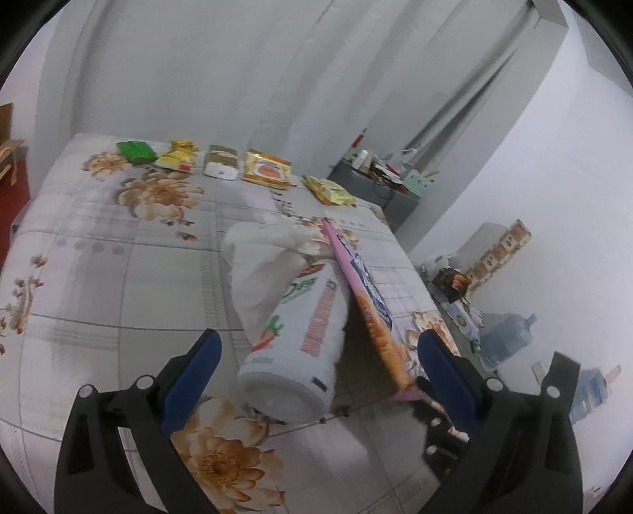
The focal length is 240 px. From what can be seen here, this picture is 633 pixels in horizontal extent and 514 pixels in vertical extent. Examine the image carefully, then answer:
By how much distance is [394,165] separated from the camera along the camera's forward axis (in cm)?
139.7

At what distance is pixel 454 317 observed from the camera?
4.809 feet

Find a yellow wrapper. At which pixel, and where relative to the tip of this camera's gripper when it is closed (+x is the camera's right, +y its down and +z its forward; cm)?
[178, 158], offset (-23.0, -21.2, 19.7)

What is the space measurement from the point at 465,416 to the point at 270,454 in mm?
161

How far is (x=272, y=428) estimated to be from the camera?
168 mm

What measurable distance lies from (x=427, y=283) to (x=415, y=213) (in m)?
0.504

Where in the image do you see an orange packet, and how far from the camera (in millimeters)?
(267,170), 439 millimeters

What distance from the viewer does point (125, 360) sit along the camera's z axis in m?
0.140

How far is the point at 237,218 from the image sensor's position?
1.091 feet

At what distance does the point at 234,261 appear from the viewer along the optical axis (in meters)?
0.207

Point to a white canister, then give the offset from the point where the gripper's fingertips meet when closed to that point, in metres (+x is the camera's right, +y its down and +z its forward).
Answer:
[301, 336], offset (-0.010, 0.012, 0.026)

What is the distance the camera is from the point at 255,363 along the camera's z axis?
13.5 centimetres

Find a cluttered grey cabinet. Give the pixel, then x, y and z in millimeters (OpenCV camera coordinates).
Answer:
[368, 186], at (254, -395, 1147)

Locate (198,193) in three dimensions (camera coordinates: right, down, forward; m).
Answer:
(-0.182, -0.110, 0.329)

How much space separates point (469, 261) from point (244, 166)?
193.4 cm

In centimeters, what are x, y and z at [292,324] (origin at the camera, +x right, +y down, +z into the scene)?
(-1.7, 4.1, 16.6)

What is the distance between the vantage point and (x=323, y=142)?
1.050 metres

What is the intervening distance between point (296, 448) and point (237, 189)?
382mm

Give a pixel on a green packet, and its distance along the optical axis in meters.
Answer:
[137, 152], 0.289 meters

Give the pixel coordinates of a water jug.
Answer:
(506, 336)

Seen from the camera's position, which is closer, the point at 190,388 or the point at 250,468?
the point at 190,388

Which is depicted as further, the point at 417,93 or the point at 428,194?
the point at 428,194

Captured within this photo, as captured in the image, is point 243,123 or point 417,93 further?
point 417,93
